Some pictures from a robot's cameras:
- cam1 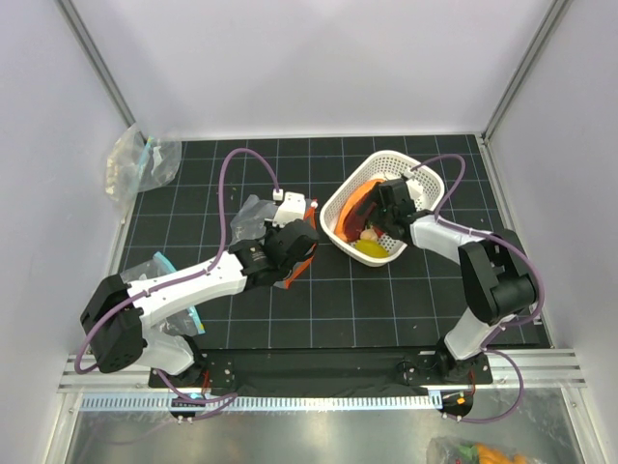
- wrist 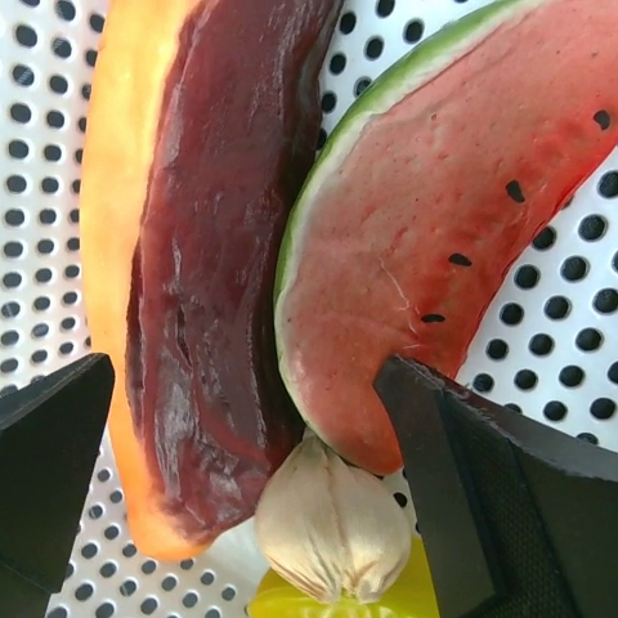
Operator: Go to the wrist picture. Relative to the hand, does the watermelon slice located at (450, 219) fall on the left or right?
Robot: My answer: right.
